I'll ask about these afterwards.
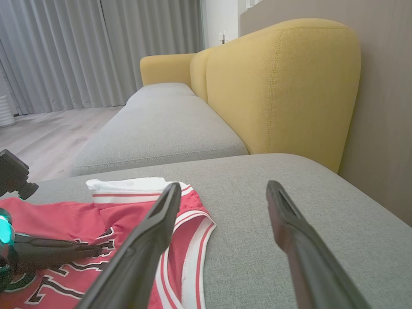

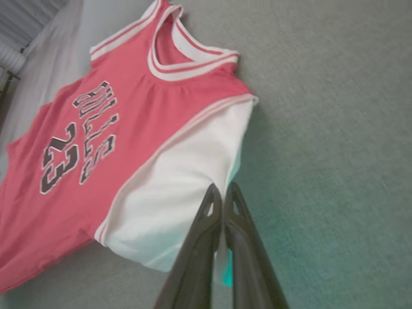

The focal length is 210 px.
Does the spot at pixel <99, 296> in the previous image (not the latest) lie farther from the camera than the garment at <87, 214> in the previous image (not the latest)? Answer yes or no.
No.
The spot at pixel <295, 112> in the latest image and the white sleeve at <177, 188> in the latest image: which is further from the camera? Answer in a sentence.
That would be the spot at pixel <295, 112> in the latest image.
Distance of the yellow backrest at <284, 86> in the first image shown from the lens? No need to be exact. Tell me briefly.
Somewhere near 58 centimetres.
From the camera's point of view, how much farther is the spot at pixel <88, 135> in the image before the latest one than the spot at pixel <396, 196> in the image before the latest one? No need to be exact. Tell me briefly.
by 151 centimetres
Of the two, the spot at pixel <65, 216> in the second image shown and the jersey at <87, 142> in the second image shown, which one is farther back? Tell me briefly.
the jersey at <87, 142> in the second image shown
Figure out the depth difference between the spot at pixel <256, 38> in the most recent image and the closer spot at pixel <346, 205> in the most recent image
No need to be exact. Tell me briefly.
About 9 centimetres.
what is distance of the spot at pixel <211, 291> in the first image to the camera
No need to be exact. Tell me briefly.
Around 20 centimetres.
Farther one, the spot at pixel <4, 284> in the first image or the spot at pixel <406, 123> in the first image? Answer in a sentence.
The spot at pixel <406, 123> in the first image is farther.
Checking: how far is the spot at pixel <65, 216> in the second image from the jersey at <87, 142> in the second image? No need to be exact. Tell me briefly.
Roughly 9 centimetres in a straight line.
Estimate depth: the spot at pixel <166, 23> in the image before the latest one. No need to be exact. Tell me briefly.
I'd say 326 centimetres.
